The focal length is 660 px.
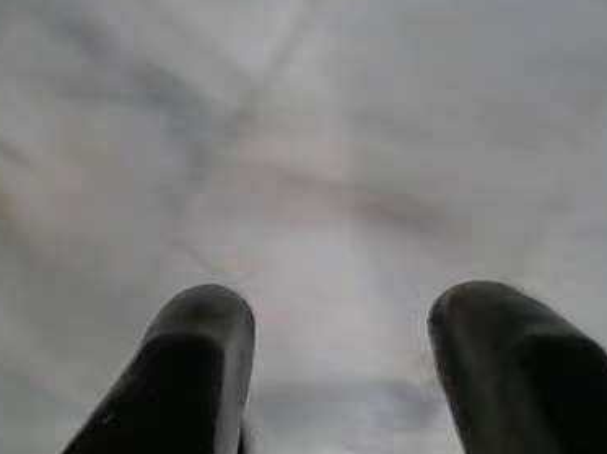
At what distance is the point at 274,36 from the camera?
0.661 meters

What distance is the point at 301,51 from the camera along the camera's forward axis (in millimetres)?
661

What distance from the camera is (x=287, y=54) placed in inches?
25.91

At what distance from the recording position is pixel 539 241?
0.671 meters

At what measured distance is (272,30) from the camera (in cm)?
66.2

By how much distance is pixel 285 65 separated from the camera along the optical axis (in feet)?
2.150

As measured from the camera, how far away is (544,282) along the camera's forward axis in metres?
0.650

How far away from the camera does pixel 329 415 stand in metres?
0.610

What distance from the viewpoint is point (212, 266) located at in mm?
629
